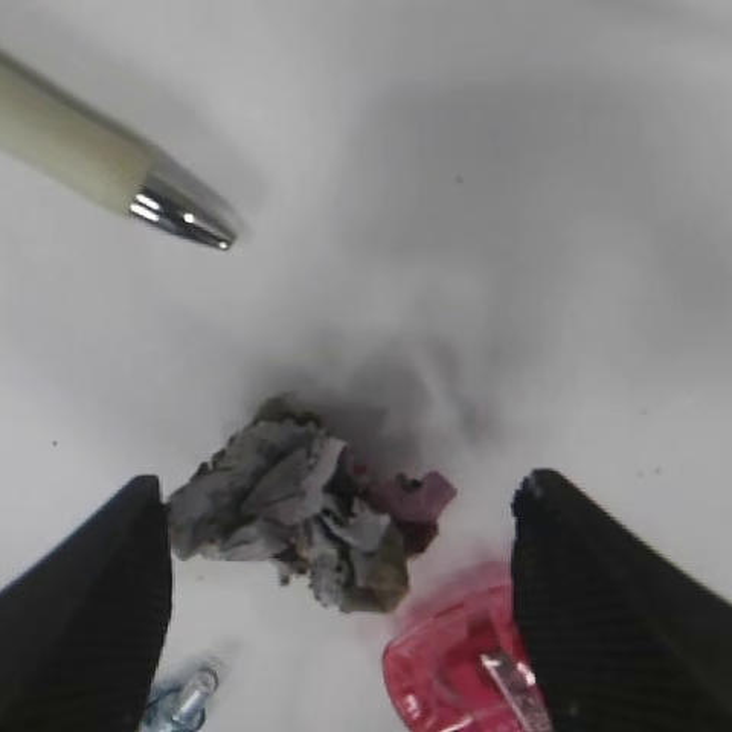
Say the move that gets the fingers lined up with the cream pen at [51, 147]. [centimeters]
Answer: left: 4.3; up: 5.2
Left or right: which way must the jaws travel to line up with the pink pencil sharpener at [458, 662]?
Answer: right
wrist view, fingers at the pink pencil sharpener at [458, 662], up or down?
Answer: down
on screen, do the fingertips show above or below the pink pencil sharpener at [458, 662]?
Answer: above
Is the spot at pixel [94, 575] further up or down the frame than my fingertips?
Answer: down
